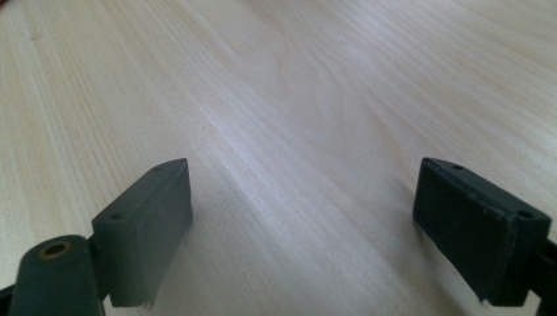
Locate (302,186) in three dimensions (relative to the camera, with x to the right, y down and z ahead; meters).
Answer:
(0.009, 0.011, 0.109)

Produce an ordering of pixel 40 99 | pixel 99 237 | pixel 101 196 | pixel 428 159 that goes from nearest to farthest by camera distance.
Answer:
pixel 99 237
pixel 428 159
pixel 101 196
pixel 40 99

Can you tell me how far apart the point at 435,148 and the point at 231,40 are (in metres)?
0.110

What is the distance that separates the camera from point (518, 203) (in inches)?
2.44

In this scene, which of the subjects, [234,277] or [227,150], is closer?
[234,277]

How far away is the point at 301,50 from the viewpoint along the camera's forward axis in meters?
0.143

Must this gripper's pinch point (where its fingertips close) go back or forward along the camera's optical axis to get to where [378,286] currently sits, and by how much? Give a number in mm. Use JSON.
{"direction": "back", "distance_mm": 21}

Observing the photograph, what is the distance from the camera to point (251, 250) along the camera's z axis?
9.8 cm

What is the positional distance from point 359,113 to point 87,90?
127mm

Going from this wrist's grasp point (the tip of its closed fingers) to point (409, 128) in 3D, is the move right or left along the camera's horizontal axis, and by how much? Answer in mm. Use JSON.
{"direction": "right", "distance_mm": 46}

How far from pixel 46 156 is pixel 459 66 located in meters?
0.189

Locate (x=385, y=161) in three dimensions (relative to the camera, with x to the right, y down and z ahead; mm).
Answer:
(42, 1, 113)

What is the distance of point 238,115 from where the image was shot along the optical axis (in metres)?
0.125

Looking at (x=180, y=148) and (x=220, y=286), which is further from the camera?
(x=180, y=148)

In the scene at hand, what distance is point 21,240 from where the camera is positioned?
102 mm

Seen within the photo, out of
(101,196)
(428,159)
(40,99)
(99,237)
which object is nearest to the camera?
(99,237)

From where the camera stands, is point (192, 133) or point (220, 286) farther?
point (192, 133)

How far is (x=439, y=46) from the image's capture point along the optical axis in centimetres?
14.2

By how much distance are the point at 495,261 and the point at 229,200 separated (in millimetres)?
80

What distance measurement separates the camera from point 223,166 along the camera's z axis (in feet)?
0.373

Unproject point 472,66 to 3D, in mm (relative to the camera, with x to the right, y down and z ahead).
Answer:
(92, -43, 135)

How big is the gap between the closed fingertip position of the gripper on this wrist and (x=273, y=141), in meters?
0.018

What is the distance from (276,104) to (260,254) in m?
0.064

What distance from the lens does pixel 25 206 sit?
108 mm

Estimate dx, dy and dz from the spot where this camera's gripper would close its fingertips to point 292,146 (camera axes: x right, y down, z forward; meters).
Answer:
(-0.003, -0.011, 0.004)

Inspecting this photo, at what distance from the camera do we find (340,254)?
0.316 feet

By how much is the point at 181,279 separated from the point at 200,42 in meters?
0.114
